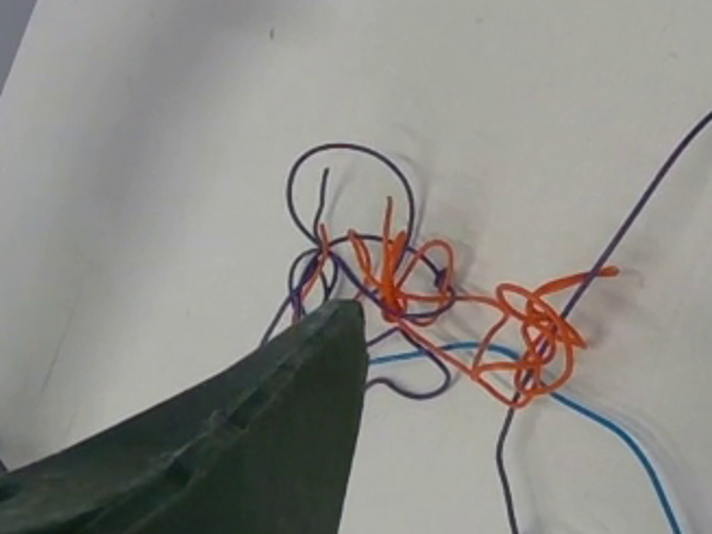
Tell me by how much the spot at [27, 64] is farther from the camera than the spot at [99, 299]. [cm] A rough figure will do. 14
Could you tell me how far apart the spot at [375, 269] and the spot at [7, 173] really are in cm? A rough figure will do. 37
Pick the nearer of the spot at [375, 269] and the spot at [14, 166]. spot at [375, 269]
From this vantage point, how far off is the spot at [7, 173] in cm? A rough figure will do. 65
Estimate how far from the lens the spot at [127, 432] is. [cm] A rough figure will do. 10
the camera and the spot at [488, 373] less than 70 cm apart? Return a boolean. true
